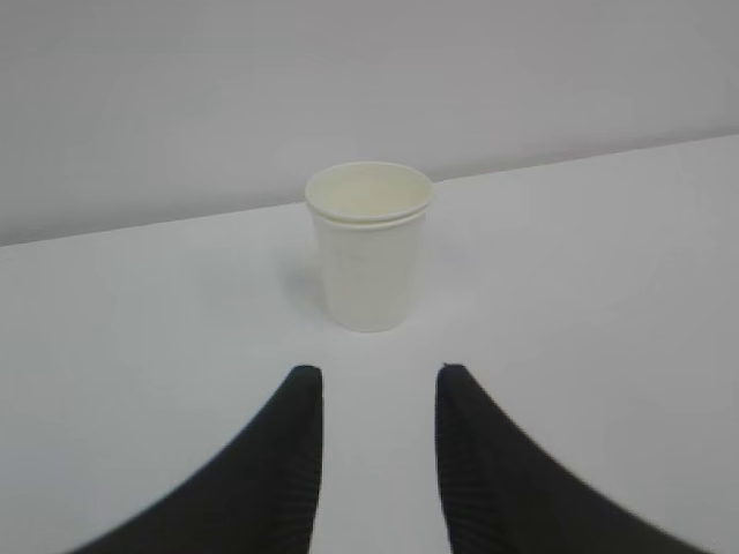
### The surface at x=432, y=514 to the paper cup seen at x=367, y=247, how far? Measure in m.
0.133 m.

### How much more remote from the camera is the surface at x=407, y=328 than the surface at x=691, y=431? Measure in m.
0.066 m.

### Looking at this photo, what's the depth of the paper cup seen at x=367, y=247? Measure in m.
0.305 m.

